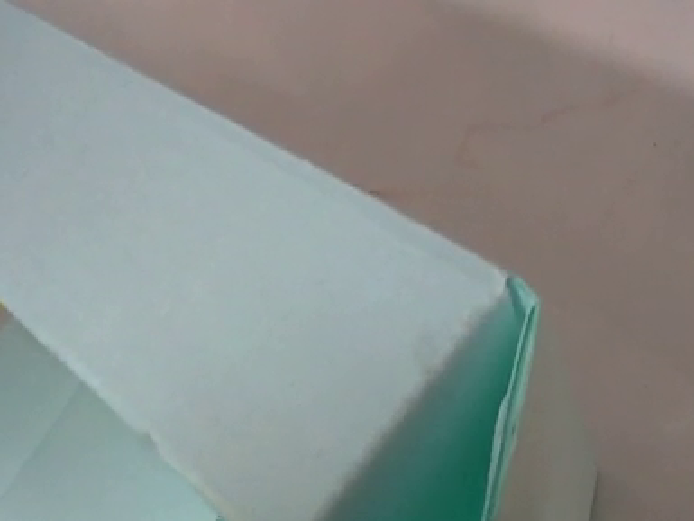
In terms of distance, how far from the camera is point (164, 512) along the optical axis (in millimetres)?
197

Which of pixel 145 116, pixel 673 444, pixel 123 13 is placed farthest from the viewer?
pixel 123 13

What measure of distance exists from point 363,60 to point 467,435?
0.177m

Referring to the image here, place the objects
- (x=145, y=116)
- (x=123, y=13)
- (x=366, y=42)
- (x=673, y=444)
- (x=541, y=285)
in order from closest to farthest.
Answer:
(x=145, y=116) < (x=673, y=444) < (x=541, y=285) < (x=366, y=42) < (x=123, y=13)

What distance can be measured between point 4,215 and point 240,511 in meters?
0.061

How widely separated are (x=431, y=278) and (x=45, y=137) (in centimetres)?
6.7

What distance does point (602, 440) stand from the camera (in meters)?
0.157

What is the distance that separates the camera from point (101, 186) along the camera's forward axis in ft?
0.331

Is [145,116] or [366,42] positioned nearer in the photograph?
[145,116]

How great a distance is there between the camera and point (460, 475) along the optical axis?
8.1 cm

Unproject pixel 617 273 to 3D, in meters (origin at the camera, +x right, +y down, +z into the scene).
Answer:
(0.067, 0.003, 0.171)

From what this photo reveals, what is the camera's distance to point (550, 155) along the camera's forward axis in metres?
0.192

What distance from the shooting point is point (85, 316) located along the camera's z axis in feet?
0.299

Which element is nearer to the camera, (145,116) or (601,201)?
(145,116)

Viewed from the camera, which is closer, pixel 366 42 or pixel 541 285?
pixel 541 285

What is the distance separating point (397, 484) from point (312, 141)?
16.9 centimetres

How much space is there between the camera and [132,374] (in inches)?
3.31

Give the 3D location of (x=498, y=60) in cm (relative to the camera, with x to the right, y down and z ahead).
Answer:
(4.5, -5.8, 21.2)

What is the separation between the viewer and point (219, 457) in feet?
0.246

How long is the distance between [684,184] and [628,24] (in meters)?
0.053

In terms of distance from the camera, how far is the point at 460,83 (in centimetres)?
21.4

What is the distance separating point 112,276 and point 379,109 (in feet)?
0.476

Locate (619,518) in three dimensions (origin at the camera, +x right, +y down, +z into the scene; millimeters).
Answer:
(60, 57, 148)
